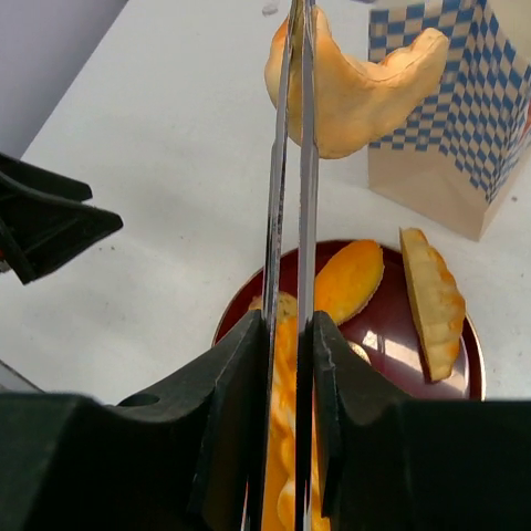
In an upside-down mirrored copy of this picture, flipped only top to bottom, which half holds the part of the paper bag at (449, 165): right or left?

Right

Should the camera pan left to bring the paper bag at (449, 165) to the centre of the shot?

No

